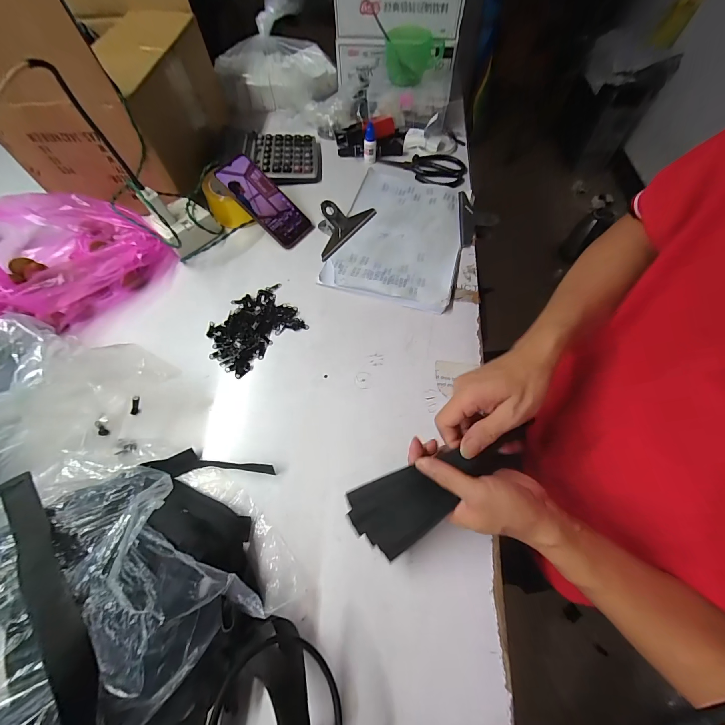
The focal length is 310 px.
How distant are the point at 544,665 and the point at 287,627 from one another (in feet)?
3.118

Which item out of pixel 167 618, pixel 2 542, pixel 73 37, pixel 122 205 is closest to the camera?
pixel 167 618

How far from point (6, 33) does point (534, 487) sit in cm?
78.1

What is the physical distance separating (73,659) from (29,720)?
0.142 feet

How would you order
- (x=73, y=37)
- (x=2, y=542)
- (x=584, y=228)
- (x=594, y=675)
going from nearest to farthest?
(x=2, y=542)
(x=73, y=37)
(x=594, y=675)
(x=584, y=228)

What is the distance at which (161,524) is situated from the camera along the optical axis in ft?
1.002

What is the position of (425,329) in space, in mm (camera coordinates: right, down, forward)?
(94, -50, 467)

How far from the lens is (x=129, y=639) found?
0.759 feet

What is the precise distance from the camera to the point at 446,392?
41.6 cm

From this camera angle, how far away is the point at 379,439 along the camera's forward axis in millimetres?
394

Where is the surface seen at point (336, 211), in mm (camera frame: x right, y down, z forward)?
(-46, -265, 552)

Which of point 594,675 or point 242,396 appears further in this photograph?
point 594,675

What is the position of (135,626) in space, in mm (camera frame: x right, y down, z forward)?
(-167, 194, 231)

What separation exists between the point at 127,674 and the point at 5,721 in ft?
0.256

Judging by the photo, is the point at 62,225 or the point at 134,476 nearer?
the point at 134,476

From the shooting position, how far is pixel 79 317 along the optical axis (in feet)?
1.567

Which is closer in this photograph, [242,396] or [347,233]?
[242,396]

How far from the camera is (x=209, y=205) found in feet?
1.875

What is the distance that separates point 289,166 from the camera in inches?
25.14

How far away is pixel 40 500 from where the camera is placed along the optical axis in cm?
30.7

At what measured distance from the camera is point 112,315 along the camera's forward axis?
1.627 feet

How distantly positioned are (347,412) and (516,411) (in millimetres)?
201

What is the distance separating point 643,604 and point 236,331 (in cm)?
52.8
